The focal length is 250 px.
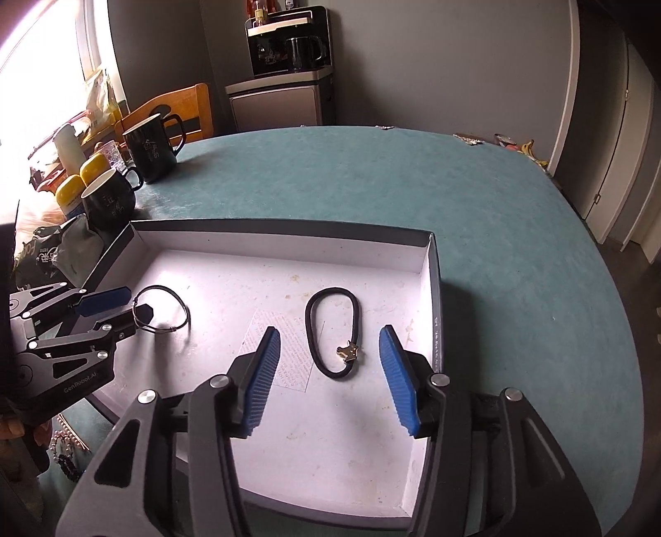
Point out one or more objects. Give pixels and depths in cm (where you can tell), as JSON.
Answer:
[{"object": "black cord bracelet", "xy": [334, 330]}, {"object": "teal tablecloth", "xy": [414, 186], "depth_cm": 26.7}, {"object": "shallow box", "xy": [430, 289], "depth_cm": 14.5}]

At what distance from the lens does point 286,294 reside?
18.2 centimetres

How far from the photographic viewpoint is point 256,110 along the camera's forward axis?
864 millimetres

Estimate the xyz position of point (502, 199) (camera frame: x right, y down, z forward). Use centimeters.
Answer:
(21.1, -8.6, 24.5)

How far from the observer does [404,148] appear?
13.24 inches

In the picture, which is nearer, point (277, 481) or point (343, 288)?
point (277, 481)

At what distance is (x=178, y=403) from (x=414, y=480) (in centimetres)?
11.5

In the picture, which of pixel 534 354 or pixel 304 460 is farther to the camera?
pixel 534 354

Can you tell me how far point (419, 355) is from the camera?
9.5 cm

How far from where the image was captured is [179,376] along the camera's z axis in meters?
0.143

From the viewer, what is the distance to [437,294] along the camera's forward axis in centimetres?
12.8

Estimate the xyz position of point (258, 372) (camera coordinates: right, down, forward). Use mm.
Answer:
(-25, 37, 85)

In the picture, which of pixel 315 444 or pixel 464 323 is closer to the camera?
pixel 315 444

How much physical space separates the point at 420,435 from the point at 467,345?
4.00 inches

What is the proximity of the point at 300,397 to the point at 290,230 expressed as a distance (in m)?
0.113

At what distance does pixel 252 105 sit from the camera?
846mm

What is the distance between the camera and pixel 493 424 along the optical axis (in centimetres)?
5.9

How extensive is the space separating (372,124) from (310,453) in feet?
4.462
